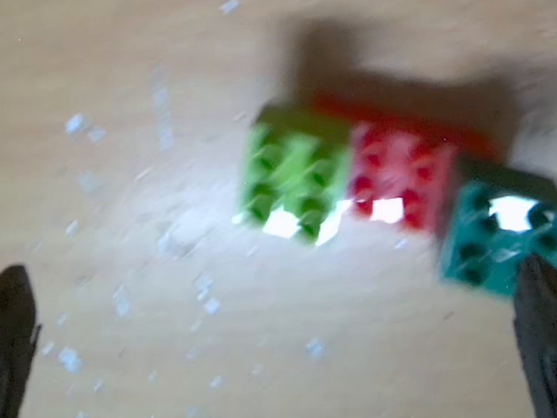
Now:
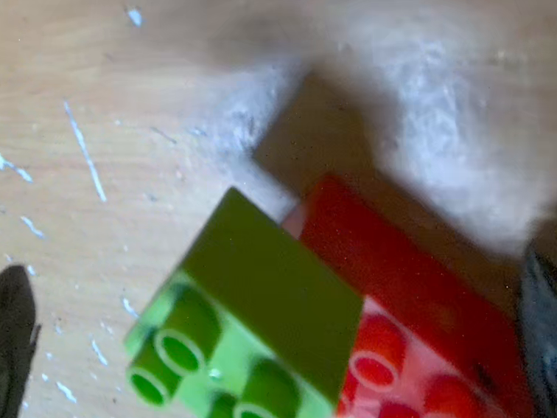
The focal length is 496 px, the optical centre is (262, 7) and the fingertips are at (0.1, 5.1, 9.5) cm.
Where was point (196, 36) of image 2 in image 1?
[274, 17]
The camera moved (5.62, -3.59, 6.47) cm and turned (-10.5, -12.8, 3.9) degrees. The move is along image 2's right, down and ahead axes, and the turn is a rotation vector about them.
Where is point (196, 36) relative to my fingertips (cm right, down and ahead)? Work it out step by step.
Match in image 1: (274, 17)
Lens distortion: small
Corrected for the turn = (274, 17) rotated by (10.5, 12.8, -3.9) degrees = (386, -81)
Parallax in x = 386 − 196 = 190 px
Pixels from centre = 386 − 262 = 124 px
Depth = (focal length × move right − pixels from centre × move ahead) ÷ parallax = (496 × 5.62 − 124 × 6.47) ÷ 190 = (2787.52 − 802.28) ÷ 190 = 1985.24 ÷ 190 = 10.4 cm
Right of the camera = (x − centre x) × depth ÷ focal length = (196 − 262) × 10.4 ÷ 496 = -1.4 cm
Down from the camera = (y − centre y) × depth ÷ focal length = (36 − 7) × 10.4 ÷ 496 = 0.6 cm
From the fingertips = (right, down, depth) − fingertips = (-1.4, 0.6, 10.4) − (0.1, 5.1, 9.5) = (-1.5, -4.5, 0.9) cm
Would closing now pinch that exact spot? no
